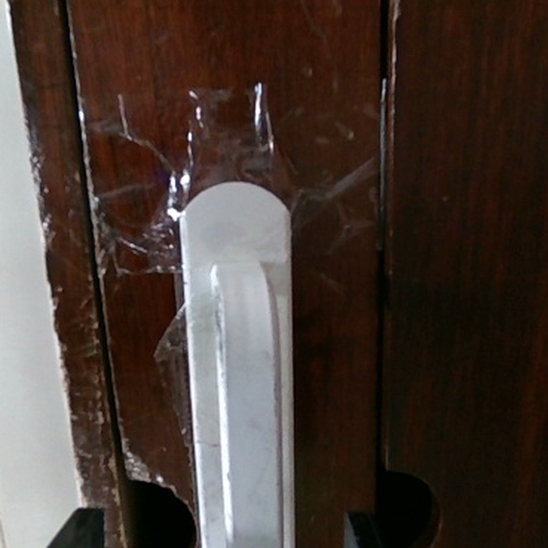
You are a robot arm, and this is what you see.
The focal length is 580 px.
The separation between the fingertips and the handle located at [242, 459] measures 1 inch.
